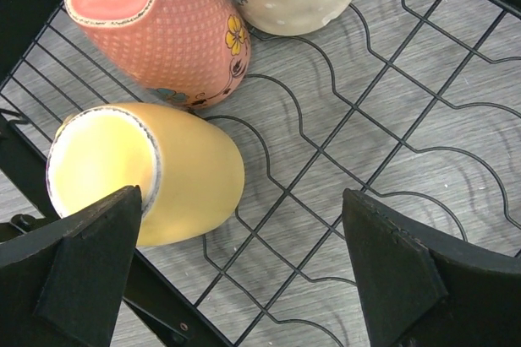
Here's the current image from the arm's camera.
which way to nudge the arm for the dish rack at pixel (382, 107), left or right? Easy: right.
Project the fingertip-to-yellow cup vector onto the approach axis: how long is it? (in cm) Roughly 2 centimeters.
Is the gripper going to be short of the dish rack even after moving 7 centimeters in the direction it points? yes
